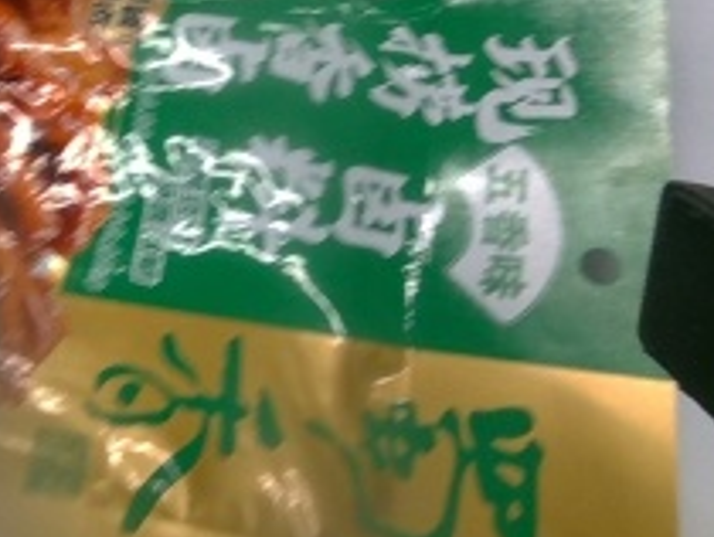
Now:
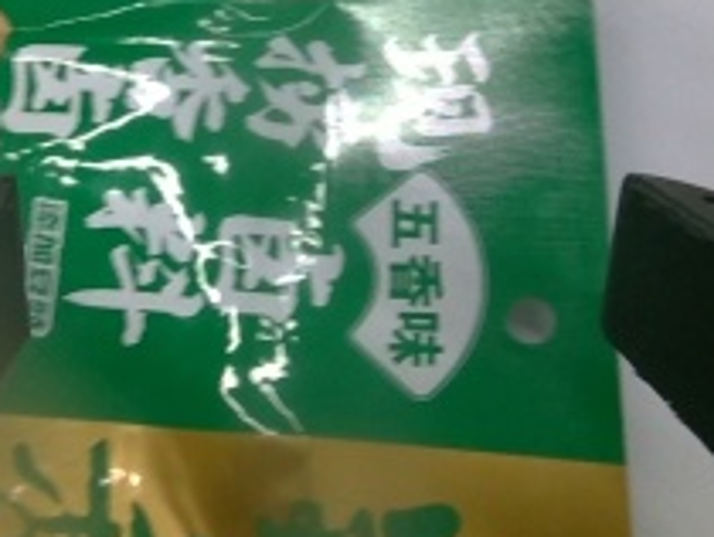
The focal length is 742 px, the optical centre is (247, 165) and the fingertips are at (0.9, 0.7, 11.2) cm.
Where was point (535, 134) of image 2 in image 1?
[613, 123]
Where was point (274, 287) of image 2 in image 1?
[386, 227]
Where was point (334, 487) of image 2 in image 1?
[428, 389]
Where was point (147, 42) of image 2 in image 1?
[290, 20]
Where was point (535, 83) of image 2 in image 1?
[616, 82]
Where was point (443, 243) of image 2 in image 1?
[529, 202]
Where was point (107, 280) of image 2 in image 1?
[249, 208]
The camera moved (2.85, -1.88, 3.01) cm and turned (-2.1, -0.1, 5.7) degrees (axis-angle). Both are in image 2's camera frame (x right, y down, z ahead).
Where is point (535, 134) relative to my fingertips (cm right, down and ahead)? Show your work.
In image 1: (613, 123)
Lens distortion: small
Without the rotation = (613, 123) rotated by (2.1, 0.1, -5.7) degrees = (609, 59)
Parallax in y = 59 − 134 = -75 px
Pixels from centre = 59 − 165 = -106 px
Depth = (focal length × move down − pixels from centre × move ahead) ÷ parallax = (742 × (-1.88) − (-106) × 3.01) ÷ (-75) = (-1394.96 − (-319.06)) ÷ (-75) = -1075.9 ÷ (-75) = 14.3 cm
Right of the camera = (x − centre x) × depth ÷ focal length = (535 − 247) × 14.3 ÷ 742 = 5.6 cm
Down from the camera = (y − centre y) × depth ÷ focal length = (134 − 165) × 14.3 ÷ 742 = -0.6 cm
Offset = (right, down, depth) − fingertips = (5.6, -0.6, 14.3) − (0.9, 0.7, 11.2) = (4.7, -1.3, 3.1) cm
Would closing now pinch that exact spot? no
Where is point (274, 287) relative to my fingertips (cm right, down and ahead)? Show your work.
In image 1: (386, 227)
Lens distortion: small
Without the rotation = (386, 227) rotated by (2.1, 0.1, -5.7) degrees = (391, 186)
Parallax in x = 391 − 274 = 117 px
Pixels from centre = 391 − 247 = 144 px
Depth = (focal length × move right − pixels from centre × move ahead) ÷ parallax = (742 × 2.85 − 144 × 3.01) ÷ 117 = (2114.7 − 433.44) ÷ 117 = 1681.26 ÷ 117 = 14.4 cm
Right of the camera = (x − centre x) × depth ÷ focal length = (274 − 247) × 14.4 ÷ 742 = 0.5 cm
Down from the camera = (y − centre y) × depth ÷ focal length = (287 − 165) × 14.4 ÷ 742 = 2.4 cm
Offset = (right, down, depth) − fingertips = (0.5, 2.4, 14.4) − (0.9, 0.7, 11.2) = (-0.4, 1.7, 3.2) cm
Would closing now pinch that exact spot? no
